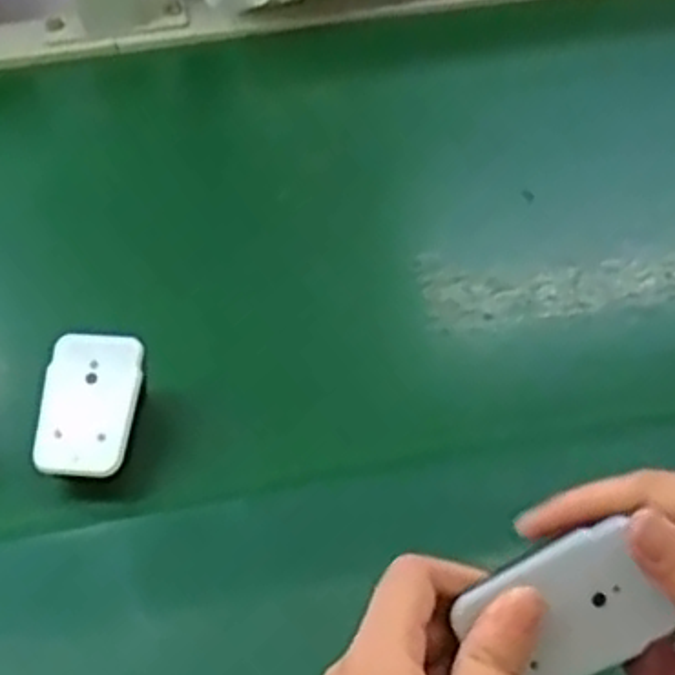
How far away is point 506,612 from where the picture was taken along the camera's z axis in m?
0.342

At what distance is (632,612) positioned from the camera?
349 millimetres

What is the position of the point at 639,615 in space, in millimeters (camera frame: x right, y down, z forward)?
(99, 91, 348)

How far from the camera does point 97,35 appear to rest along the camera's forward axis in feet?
2.479

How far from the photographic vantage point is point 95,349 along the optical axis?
0.517m

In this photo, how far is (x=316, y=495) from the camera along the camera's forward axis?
0.512 meters

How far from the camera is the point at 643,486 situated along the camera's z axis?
360 mm

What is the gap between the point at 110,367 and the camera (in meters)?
0.514

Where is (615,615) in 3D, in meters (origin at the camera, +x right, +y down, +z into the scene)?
(0.091, 0.091, 0.349)

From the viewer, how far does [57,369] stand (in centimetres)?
51.6

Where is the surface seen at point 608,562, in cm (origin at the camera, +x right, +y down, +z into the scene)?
(8.9, 7.4, 35.0)

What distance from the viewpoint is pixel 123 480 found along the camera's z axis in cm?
51.2
